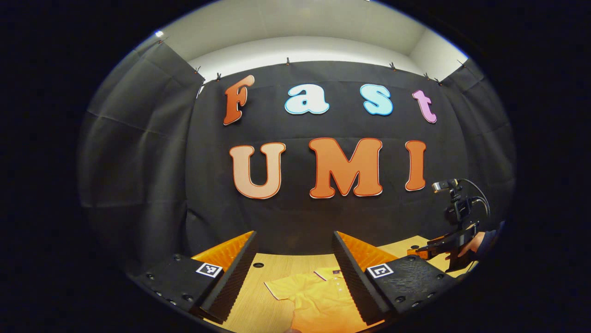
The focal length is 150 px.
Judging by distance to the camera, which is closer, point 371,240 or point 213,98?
point 371,240

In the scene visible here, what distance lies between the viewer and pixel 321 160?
0.701 meters

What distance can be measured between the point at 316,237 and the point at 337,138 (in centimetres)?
59.5

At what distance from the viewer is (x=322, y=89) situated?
0.738 meters

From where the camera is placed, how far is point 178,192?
694 mm

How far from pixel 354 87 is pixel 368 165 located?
0.544m

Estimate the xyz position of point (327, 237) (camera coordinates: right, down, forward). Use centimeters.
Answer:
(16.6, 39.8, 69.0)

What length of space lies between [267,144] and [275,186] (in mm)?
248

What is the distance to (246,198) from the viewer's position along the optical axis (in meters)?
0.757

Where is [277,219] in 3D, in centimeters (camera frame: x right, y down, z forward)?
(-9.4, 29.0, 72.2)

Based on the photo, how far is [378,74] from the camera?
69.5 cm

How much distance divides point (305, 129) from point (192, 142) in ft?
2.476

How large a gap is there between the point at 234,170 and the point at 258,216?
1.021 feet

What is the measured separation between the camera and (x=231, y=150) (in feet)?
2.589

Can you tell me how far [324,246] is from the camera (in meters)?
0.693

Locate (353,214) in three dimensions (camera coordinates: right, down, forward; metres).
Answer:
(0.287, 0.253, 0.668)

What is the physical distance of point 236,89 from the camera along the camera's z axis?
2.747 feet

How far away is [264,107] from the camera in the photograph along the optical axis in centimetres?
77.8

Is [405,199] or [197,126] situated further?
[197,126]

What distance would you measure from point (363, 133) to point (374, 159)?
0.160m

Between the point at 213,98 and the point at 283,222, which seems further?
the point at 213,98
